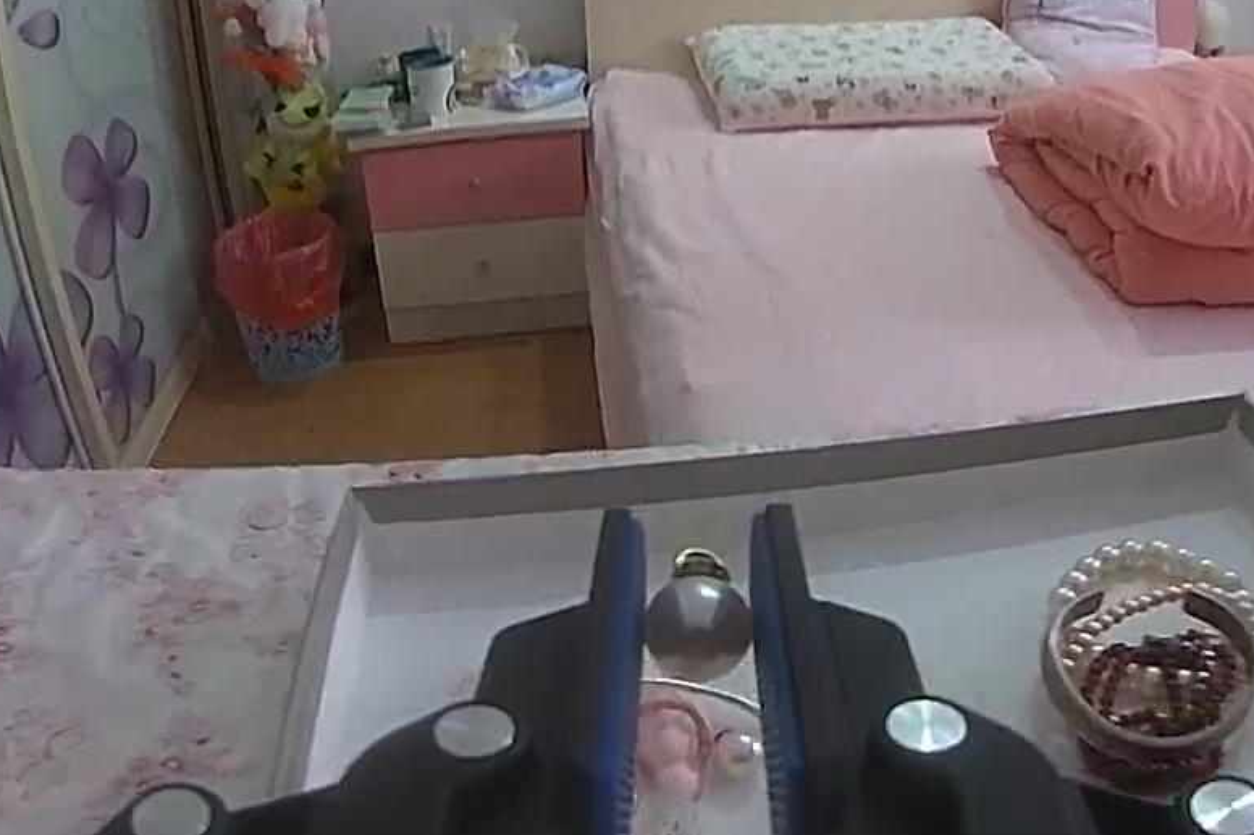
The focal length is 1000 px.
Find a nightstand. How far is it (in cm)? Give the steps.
Pixel: (480, 196)
Opposite edges: (467, 106), (489, 333)
Size in the image = sqrt((489 - 467)**2 + (333 - 106)**2) = 228 px
Actual size ~ 46.7 cm
Distance = focal length * actual size / size in the image = 1000 * 46.7 / 228 = 204.8 cm
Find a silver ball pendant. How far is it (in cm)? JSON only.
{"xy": [697, 617], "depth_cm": 12.0}
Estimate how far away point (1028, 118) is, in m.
1.439
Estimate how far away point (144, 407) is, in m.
1.645
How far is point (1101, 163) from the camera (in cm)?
125.3
